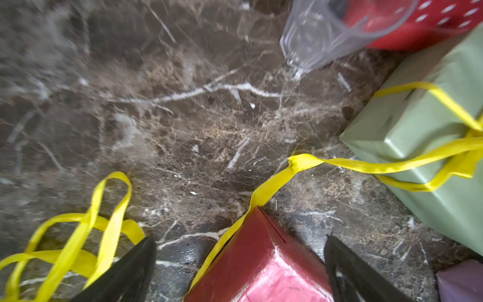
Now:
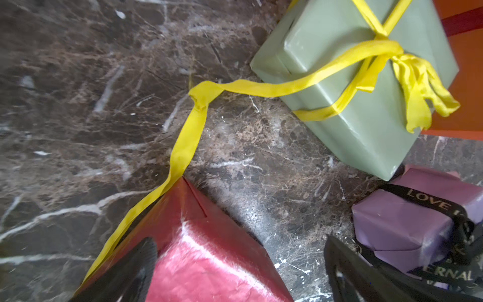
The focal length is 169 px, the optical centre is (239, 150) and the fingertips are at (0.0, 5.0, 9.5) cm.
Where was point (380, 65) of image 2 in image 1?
[477, 155]
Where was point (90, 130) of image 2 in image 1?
[222, 180]
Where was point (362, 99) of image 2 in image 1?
[457, 181]
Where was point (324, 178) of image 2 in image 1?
[403, 237]
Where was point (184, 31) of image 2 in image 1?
[291, 113]
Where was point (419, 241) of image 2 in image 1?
out of view
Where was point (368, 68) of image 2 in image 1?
[464, 157]
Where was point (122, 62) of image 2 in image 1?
[248, 135]
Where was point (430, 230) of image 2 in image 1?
out of view
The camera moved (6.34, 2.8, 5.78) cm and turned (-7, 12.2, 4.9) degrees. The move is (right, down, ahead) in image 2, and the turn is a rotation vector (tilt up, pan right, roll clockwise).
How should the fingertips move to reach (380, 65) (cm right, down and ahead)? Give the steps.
Same point in image 1: (477, 155)
Lens distortion: small, but non-square pixels can throw off triangulation
Estimated depth ≈ 12.6 cm
Right of the camera ≈ 10.5 cm
Down from the camera ≈ -6.0 cm
Offset = (right, down, depth) − fingertips = (10.5, -6.0, 12.6) − (0.0, 5.0, 9.5) = (10.5, -11.0, 3.1) cm
Is that point where the fingertips would close? no
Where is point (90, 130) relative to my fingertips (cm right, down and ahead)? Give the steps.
Same point in image 1: (222, 180)
Lens distortion: small
With the camera's turn undone = (222, 180) rotated by (7, -12.2, -4.9) degrees = (187, 163)
Shift in x = 187 − 90 = 97 px
Pixels from centre = 187 − 239 = -52 px
Depth = (focal length × move right − pixels from centre × move ahead) / shift = (169 × 6.34 − (-52) × 5.78) / 97 = (1071.46 − (-300.56)) / 97 = 1372.02 / 97 = 14.1 cm
Right of the camera = (x − centre x) × depth / focal length = (90 − 239) × 14.1 / 169 = -12.4 cm
Down from the camera = (y − centre y) × depth / focal length = (130 − 150) × 14.1 / 169 = -1.7 cm
Offset = (right, down, depth) − fingertips = (-12.4, -1.7, 14.1) − (0.0, 5.0, 9.5) = (-12.4, -6.7, 4.6) cm
Is that point where the fingertips would close? no
